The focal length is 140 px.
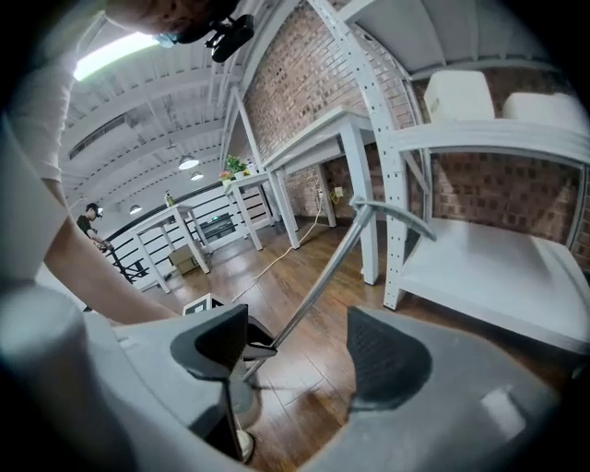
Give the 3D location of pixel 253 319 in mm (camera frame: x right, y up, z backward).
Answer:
(-97, -184, -277)

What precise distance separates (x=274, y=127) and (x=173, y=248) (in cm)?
220.1

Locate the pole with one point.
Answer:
(318,281)

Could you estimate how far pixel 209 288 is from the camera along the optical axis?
1.021 metres

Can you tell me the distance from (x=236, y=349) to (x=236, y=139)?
3906 millimetres

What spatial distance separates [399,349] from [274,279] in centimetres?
92.1

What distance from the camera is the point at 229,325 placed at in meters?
0.065

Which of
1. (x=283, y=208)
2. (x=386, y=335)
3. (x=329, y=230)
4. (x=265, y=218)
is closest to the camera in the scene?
(x=386, y=335)

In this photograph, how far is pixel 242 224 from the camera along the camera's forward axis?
2.173 m

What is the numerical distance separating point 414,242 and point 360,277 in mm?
482

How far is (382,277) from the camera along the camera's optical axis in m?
0.635

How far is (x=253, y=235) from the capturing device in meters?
1.381

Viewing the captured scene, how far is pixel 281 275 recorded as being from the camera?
930 millimetres

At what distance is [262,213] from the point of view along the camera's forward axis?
243.7cm

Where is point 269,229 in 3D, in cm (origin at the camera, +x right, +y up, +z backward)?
(-41.7, 12.1, -213.7)

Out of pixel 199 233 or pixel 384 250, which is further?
pixel 199 233

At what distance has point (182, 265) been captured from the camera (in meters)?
1.424
